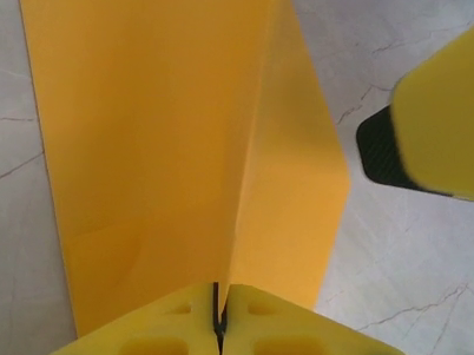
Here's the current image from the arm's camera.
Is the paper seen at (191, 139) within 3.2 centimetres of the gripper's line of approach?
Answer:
yes
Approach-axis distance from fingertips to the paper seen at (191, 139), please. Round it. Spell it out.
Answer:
five centimetres
